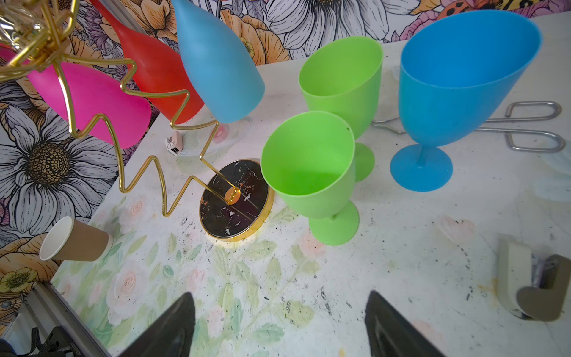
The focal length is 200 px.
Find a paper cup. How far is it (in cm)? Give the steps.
Location: (74, 241)
Edge pixels: (75, 260), (76, 220)
Size in pixels = sqrt((76 - 75)^2 + (260 - 220)^2) = 40 px
True size: about 8.1 cm
Distance from the camera = focal length * true size / size in pixels = 200 * 8.1 / 40 = 40.5 cm
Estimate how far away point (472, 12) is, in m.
0.167
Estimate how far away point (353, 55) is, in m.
0.224
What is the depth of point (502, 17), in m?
0.158
